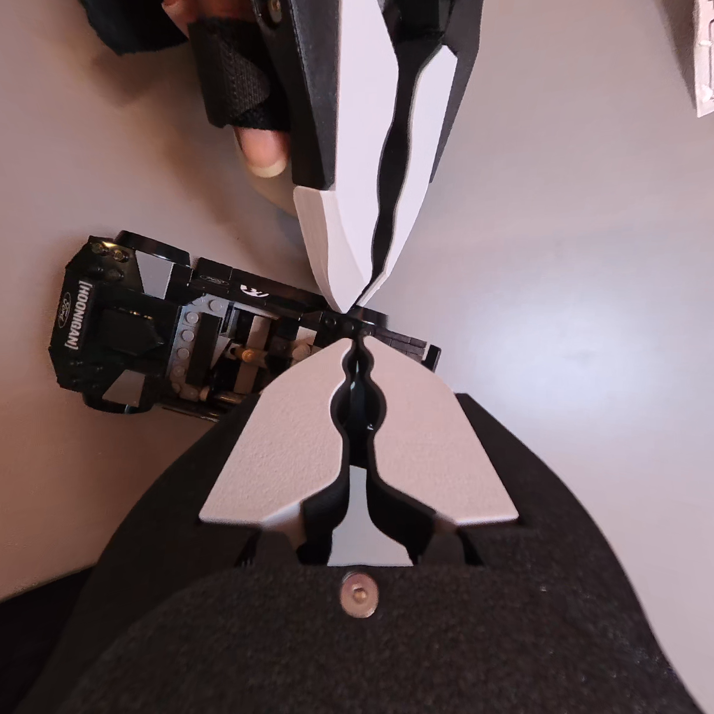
Q: is the spot at <325, 670> nearer to camera compared to the spot at <426, 100>
A: yes
Q: Estimate the distance from the camera to the spot at <334, 539>.
A: 7.3 inches
Q: Estimate the distance from the camera to the spot at <551, 117>.
A: 6.5 inches
Q: Are the camera and the spot at <329, 561> more than 5 inches apart?
A: yes
Q: The spot at <325, 670> and the spot at <329, 561>: distance?
A: 6.5 inches
Q: Looking at this photo, what's the depth of the spot at <697, 358>?
A: 7.2 inches
Q: Could you check if the spot at <87, 455> is closer to the camera than 20 inches?
A: yes
